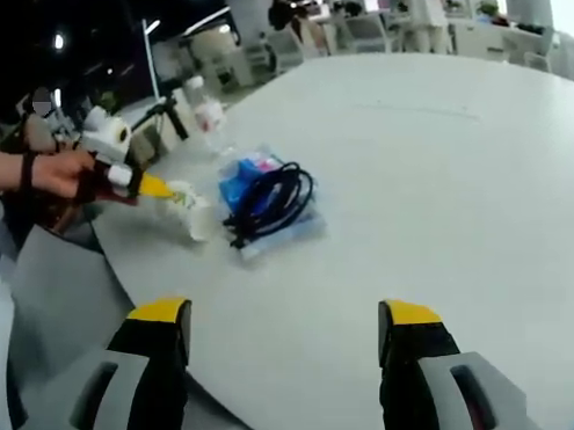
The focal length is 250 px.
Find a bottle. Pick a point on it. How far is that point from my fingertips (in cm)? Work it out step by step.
Where the fingertips would meet: at (297, 285), depth ≈ 12.8 cm
Bottle: at (209, 110), depth ≈ 46.2 cm
Ahead = object depth - fingertip depth = 46.2 - 12.8 = 33.4 cm
Right of the fingertips ≈ -14.7 cm
Down from the fingertips ≈ -20.4 cm
Total distance = √(ahead² + right² + down²) = √(33.4² + (-14.7)² + (-20.4)²) = 41.8 cm
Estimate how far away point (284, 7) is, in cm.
242.9
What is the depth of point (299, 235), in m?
0.289
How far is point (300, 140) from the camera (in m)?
0.470
